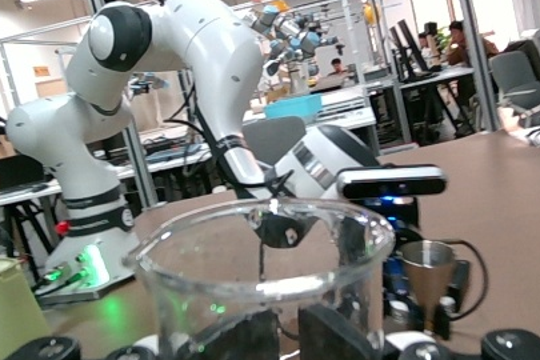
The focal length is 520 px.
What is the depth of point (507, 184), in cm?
111.5
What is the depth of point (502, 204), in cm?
100.1
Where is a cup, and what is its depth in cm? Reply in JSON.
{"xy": [264, 287], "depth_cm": 9.4}
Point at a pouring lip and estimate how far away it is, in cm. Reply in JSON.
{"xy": [306, 286], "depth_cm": 9.5}
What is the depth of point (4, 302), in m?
0.463
